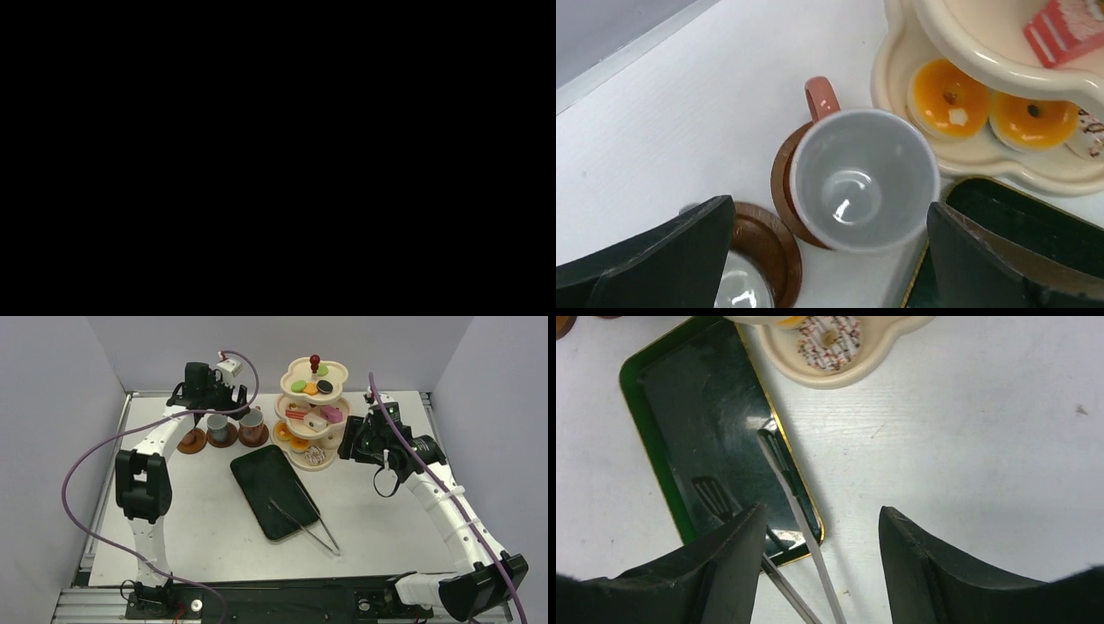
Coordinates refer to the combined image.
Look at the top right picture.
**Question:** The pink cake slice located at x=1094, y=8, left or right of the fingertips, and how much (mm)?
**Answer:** To be in line with the pink cake slice located at x=1094, y=8, the fingertips should slide 119 millimetres right.

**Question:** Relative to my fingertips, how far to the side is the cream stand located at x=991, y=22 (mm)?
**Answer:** The horizontal offset in the image from the tool tip to the cream stand located at x=991, y=22 is 84 millimetres right.

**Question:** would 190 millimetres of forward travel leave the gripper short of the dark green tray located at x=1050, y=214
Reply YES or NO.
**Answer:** NO

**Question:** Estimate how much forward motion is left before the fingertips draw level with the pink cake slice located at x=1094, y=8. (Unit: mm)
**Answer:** In the pointing direction, the distance still to close between the jaws and the pink cake slice located at x=1094, y=8 is 86 millimetres.

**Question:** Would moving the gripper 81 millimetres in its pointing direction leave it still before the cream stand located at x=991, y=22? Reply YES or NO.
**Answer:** YES

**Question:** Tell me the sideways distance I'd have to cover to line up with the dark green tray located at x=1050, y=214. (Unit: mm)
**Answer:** The lateral shift required before the jaws line up with the dark green tray located at x=1050, y=214 is 174 millimetres right.

